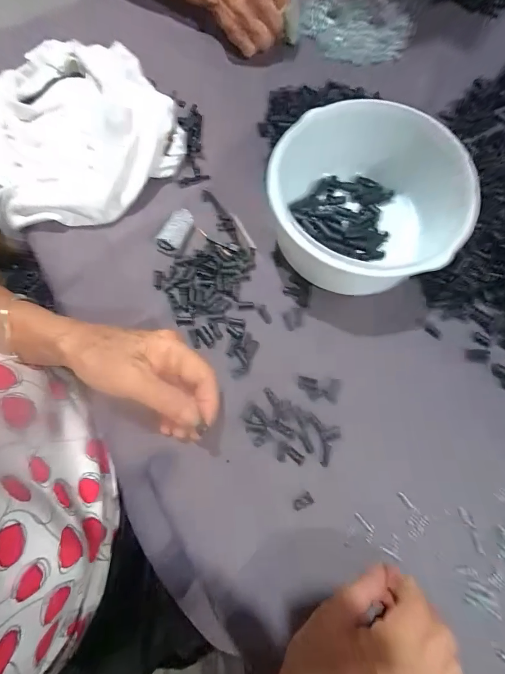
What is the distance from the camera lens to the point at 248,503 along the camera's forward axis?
0.276 metres

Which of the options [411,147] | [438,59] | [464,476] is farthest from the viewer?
[438,59]

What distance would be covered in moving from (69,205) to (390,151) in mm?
312

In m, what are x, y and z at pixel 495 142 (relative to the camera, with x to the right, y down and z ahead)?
(0.237, -0.190, 0.331)

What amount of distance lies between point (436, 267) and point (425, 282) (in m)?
0.066

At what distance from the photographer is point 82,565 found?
243 millimetres

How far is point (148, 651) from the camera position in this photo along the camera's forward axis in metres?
0.333

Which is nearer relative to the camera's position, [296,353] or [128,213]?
[296,353]

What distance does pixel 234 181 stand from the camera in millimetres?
355

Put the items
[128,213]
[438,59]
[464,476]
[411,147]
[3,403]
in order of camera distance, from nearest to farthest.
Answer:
[3,403], [464,476], [411,147], [128,213], [438,59]

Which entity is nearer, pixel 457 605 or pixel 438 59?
pixel 457 605

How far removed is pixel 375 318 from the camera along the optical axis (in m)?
0.314

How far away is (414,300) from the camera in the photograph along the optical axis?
0.317 metres

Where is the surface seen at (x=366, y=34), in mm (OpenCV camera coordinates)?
(134, -355, 394)

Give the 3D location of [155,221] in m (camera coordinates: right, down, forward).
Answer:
(-0.101, -0.119, 0.340)

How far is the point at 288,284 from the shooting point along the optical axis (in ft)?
1.058

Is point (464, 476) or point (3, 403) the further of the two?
point (464, 476)

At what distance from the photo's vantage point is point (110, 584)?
0.312 m

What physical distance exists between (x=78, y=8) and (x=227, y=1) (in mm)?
221

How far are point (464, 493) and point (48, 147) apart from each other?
1.627ft

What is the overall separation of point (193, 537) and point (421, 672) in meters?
0.168

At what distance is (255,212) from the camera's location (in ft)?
1.117

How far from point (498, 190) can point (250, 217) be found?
0.224 metres
